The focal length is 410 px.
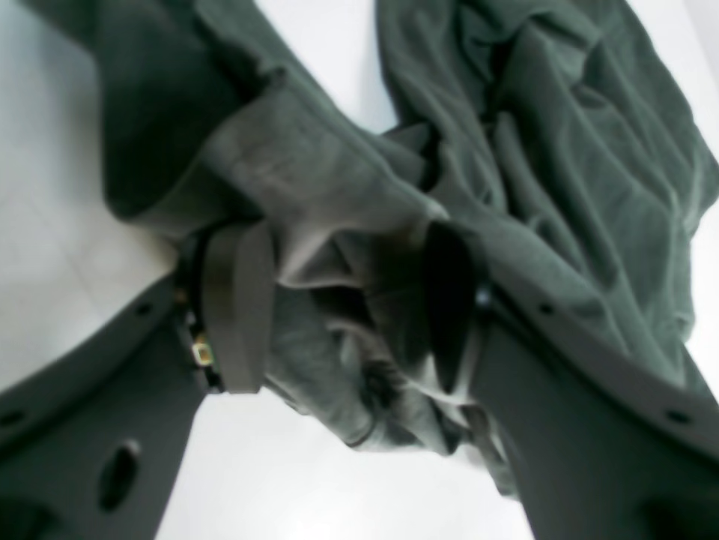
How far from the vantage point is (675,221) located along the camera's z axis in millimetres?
187

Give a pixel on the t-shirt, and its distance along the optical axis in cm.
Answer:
(577,151), 18.6 cm

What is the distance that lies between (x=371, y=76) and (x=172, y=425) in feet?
0.518

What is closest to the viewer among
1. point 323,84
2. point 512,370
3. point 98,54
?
point 512,370

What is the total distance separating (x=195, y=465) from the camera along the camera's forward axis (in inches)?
4.60

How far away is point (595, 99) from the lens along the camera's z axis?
0.214 meters

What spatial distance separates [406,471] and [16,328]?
13.6 cm

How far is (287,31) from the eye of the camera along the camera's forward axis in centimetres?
15.6

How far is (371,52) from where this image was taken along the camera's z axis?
181 mm

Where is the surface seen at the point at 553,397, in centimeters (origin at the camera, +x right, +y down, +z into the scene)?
(3.1, 2.0, 6.7)

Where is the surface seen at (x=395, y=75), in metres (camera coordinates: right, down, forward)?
(0.015, -0.085, 0.181)

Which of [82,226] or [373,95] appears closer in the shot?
[82,226]

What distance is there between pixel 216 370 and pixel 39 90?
0.295ft

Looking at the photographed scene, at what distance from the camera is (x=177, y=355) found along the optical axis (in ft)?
0.259

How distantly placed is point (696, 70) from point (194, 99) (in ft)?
1.829

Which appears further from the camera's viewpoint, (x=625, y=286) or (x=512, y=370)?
(x=625, y=286)

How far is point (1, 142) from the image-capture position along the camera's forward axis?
10.0 centimetres

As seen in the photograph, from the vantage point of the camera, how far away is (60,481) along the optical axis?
5.1 centimetres
